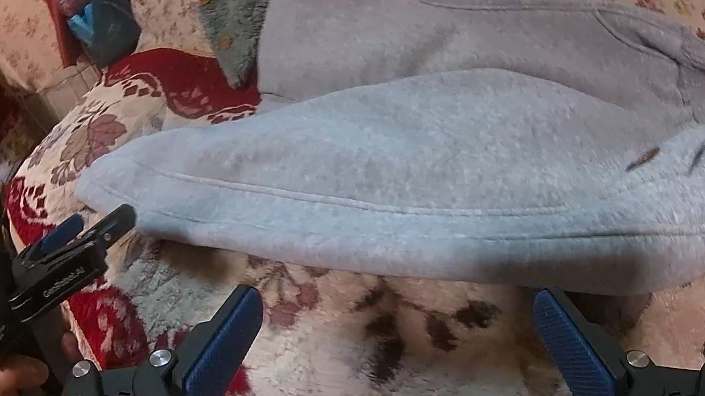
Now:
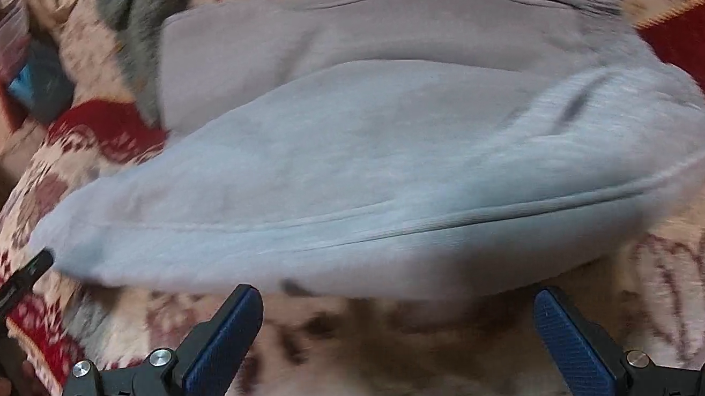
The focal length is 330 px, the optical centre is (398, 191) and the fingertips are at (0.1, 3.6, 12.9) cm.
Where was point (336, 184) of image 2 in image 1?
[503, 182]
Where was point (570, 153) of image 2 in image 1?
[703, 193]
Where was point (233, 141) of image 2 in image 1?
[361, 119]
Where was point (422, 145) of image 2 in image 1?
[572, 162]
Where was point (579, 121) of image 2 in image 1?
[703, 169]
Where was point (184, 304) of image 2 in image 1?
[297, 278]
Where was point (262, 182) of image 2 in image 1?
[413, 167]
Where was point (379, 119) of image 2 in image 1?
[531, 130]
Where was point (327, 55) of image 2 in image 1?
[462, 56]
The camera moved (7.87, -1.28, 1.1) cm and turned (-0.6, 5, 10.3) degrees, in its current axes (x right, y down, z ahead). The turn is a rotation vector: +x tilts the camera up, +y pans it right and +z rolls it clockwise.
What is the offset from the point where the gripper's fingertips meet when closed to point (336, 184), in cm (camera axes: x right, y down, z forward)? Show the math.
In image 1: (503, 182)
Lens distortion: small
Without the rotation = (503, 182) rotated by (0.6, -5, -10.3) degrees = (469, 163)
Disparity in x = 469 - 336 = 133 px
Pixels from centre = 469 - 398 = 71 px
Depth = (focal length * move right - pixels from centre * move ahead) / disparity = (330 * 7.87 - 71 * 1.1) / 133 = (2597.1 - 78.1) / 133 = 2519 / 133 = 18.9 cm
Right of the camera = (x - centre x) * depth / focal length = (336 - 398) * 18.9 / 330 = -3.6 cm
Down from the camera = (y - centre y) * depth / focal length = (184 - 191) * 18.9 / 330 = -0.4 cm
Offset = (right, down, depth) - fingertips = (-3.6, -0.4, 18.9) - (0.1, 3.6, 12.9) = (-3.7, -4.0, 6.0) cm
Between the fingers? no
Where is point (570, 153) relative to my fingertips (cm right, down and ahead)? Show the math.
In image 1: (703, 193)
Lens distortion: too large to triangulate
Depth by eye ~ 12.2 cm
Right of the camera ~ 7.1 cm
Down from the camera ~ -1.5 cm
Offset = (right, down, depth) - fingertips = (7.1, -1.5, 12.2) - (0.1, 3.6, 12.9) = (7.0, -5.1, -0.7) cm
Between the fingers? no
